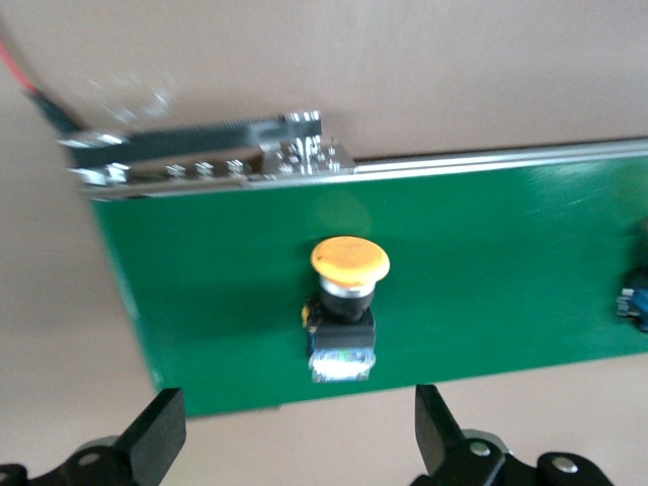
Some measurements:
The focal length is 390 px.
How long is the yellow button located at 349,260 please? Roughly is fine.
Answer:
4cm
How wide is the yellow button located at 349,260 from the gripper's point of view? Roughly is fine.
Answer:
3cm
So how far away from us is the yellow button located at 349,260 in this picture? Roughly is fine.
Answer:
20cm
